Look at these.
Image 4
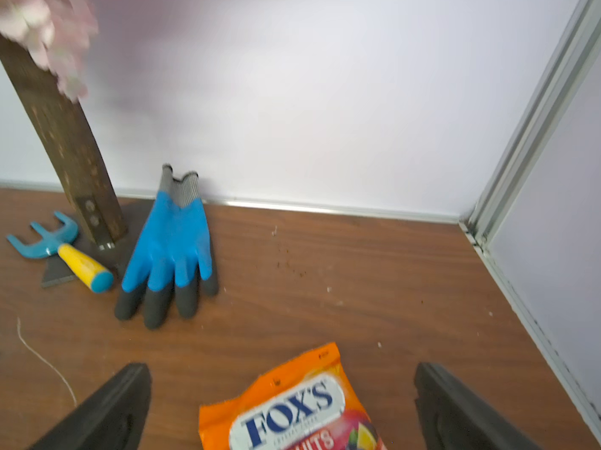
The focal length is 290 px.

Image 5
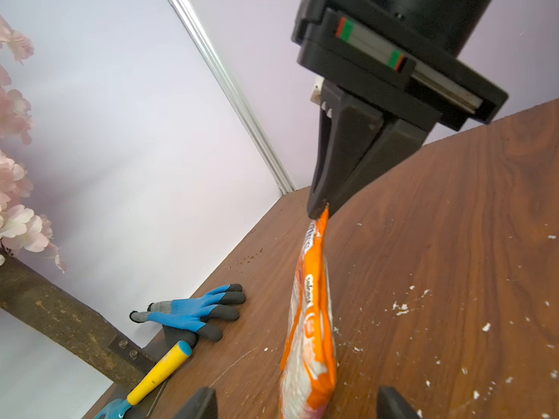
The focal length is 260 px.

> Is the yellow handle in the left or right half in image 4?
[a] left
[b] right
a
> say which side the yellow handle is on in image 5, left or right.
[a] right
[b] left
b
